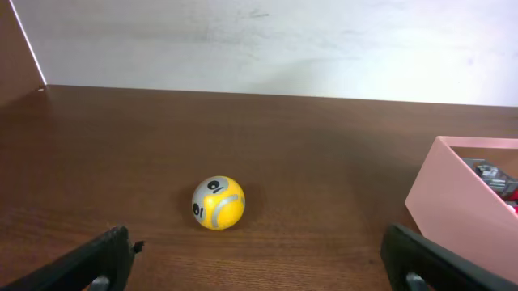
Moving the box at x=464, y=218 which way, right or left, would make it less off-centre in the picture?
left

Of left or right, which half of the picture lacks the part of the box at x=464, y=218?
left

